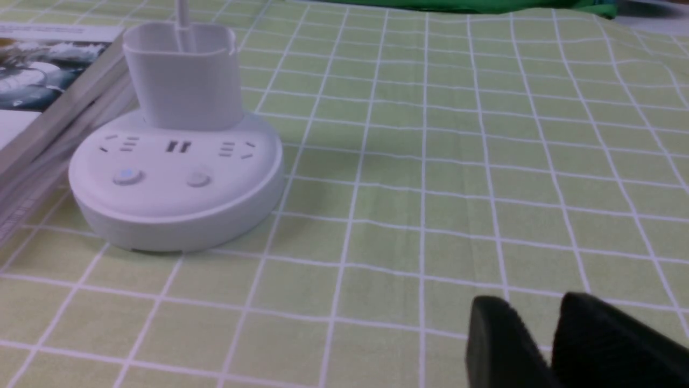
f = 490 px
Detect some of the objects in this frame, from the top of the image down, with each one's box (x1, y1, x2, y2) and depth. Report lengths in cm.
green fabric: [0, 0, 689, 388]; 37.2 cm
magazine: [0, 23, 127, 188]; 37.0 cm
white power strip: [69, 110, 284, 252]; 29.2 cm

